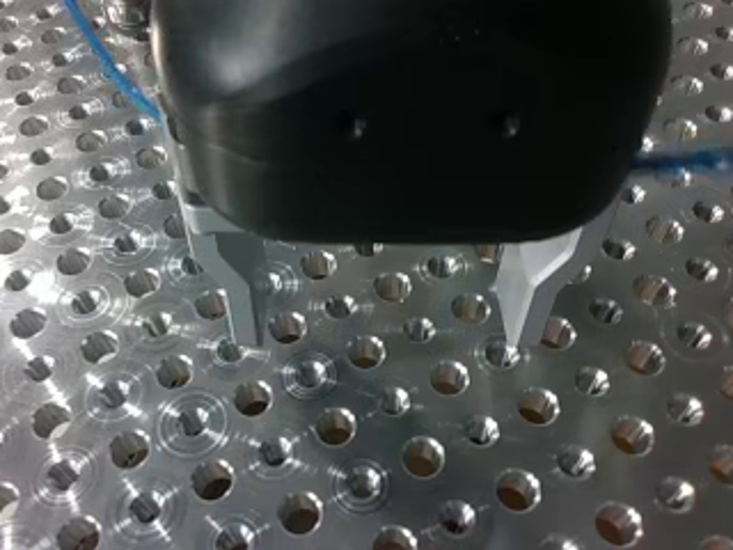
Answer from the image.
Which of these two is further from the camera: point column 177, row 308, point column 90, row 459?
Point column 177, row 308.
Tell me the distance from the viewpoint to point column 656, row 271.
17.8 centimetres.
How much is the distance from point column 177, row 308 to point column 234, row 351?
2.0 centimetres.
How far does point column 53, row 303 lie from the point of view of this shot?
17.3 centimetres.
Work out how far point column 234, row 351 is from the camera's viewpoint.
16.5 centimetres.
What depth does the camera see point column 310, row 278 at?
17.7 centimetres.
i need the depth for point column 702, row 40
23.1 centimetres.
